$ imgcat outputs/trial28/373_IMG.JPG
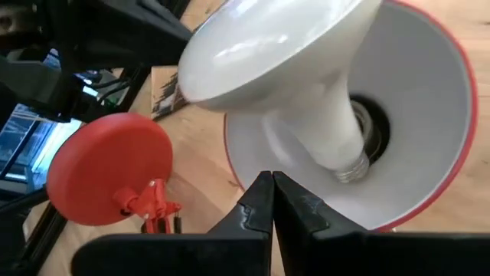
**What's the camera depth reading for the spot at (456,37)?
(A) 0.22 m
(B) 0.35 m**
(A)

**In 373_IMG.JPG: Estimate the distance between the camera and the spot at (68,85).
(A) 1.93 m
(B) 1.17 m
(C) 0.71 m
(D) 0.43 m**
(D)

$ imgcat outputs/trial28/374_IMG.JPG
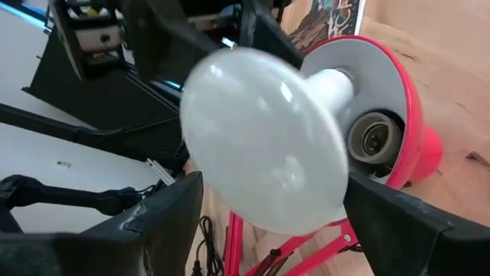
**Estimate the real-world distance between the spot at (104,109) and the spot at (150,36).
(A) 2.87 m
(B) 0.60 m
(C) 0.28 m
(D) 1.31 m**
(A)

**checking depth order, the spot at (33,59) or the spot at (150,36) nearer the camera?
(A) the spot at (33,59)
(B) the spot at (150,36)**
(B)

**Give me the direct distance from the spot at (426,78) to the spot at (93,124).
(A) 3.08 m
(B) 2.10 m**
(A)

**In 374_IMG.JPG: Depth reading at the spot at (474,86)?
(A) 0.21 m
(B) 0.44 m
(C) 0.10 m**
(A)

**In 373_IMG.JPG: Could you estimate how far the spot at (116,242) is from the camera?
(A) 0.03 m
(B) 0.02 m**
(A)

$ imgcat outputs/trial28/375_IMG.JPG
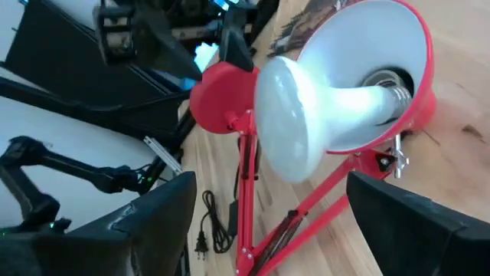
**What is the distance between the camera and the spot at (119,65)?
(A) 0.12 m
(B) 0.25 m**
(B)

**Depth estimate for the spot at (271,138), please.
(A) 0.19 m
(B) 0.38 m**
(A)

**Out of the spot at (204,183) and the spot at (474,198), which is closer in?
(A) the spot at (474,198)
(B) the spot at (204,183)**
(A)

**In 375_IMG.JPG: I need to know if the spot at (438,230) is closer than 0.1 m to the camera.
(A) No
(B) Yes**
(B)

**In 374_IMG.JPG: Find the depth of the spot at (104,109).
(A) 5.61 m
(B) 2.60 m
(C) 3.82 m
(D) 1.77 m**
(B)

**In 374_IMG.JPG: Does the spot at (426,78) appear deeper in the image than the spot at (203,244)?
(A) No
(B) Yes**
(A)

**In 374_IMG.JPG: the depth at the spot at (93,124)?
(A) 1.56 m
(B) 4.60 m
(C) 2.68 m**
(C)

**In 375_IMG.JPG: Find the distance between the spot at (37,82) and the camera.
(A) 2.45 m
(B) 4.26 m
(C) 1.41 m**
(A)

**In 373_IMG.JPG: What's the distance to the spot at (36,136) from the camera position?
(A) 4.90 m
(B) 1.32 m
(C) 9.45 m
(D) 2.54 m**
(D)

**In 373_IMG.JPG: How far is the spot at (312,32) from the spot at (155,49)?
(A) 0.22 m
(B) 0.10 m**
(B)

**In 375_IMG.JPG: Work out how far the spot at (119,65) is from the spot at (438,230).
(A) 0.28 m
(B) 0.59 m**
(A)

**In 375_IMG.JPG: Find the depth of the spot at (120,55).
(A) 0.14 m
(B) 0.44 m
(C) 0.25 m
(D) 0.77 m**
(C)

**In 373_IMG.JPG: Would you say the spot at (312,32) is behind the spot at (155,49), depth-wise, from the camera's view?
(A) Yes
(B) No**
(B)

